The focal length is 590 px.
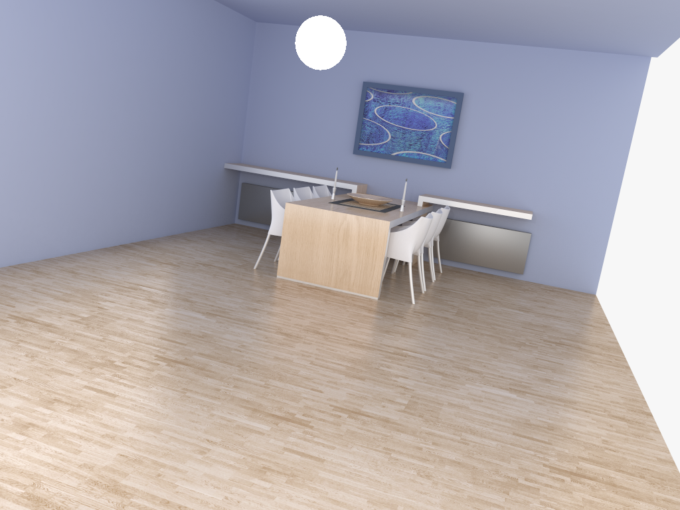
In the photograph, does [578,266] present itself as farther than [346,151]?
No

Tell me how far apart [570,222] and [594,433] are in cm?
414

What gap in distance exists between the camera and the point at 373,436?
9.26 feet

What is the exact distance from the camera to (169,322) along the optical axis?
13.0 feet

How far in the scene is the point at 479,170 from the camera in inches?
281

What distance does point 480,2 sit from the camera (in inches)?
203

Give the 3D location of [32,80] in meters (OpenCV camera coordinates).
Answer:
(-2.40, -1.36, 4.59)

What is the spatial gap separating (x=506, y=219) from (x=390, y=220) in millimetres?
2424

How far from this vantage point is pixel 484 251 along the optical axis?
23.5 ft

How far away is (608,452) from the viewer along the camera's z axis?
9.86ft

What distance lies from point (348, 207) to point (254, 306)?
165 centimetres

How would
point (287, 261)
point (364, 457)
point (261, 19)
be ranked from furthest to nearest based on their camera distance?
1. point (261, 19)
2. point (287, 261)
3. point (364, 457)

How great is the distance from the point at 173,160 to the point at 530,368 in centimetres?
445

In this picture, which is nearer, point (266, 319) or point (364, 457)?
point (364, 457)

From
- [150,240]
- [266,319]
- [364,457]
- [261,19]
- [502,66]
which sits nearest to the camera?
[364,457]

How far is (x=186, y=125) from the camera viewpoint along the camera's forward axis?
668cm

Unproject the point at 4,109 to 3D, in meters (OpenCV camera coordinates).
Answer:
(-2.51, -1.09, 4.41)

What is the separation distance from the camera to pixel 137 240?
20.5ft

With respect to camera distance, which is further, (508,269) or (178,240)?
(508,269)

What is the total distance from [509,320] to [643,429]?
1957 millimetres

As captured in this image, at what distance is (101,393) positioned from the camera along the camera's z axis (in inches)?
113

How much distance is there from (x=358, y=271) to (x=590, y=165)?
3.26 metres

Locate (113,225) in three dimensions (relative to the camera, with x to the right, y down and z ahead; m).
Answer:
(-2.24, -0.29, 5.84)
